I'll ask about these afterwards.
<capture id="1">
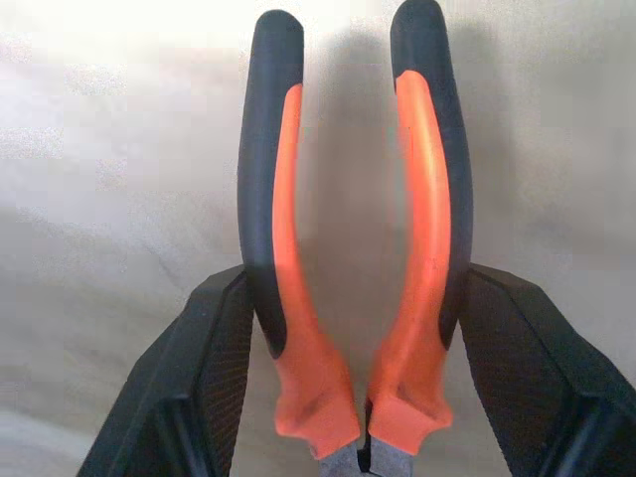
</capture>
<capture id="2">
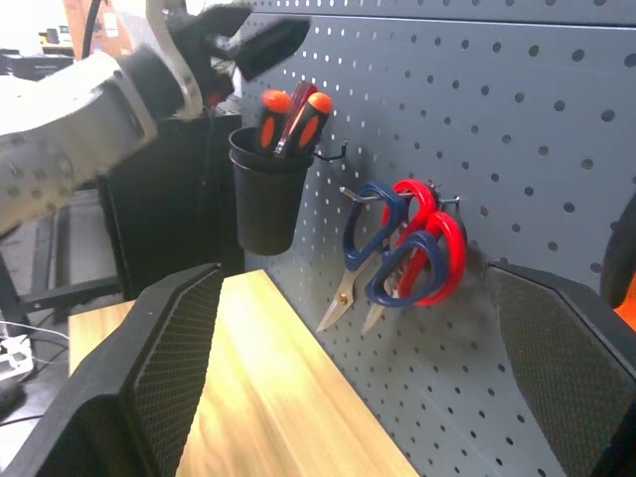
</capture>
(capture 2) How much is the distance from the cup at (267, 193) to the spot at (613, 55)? 25.8 cm.
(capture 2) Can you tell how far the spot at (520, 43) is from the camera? 20.3 cm.
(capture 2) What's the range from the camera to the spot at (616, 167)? 17.8 cm.
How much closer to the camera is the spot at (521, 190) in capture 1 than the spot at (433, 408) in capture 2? 21.1 cm.
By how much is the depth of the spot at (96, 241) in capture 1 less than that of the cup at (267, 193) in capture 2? 23.6 cm.
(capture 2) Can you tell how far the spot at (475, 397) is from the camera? 28.2 cm.
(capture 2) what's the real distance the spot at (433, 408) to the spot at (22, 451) 32.7 cm.
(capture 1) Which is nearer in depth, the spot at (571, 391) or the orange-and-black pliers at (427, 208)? The spot at (571, 391).
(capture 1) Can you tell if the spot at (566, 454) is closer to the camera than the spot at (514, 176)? Yes.
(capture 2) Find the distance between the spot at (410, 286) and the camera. 28.9 cm.
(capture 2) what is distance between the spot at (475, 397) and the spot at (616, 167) 18.2 cm.
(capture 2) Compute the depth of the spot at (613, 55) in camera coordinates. 16.9 cm.
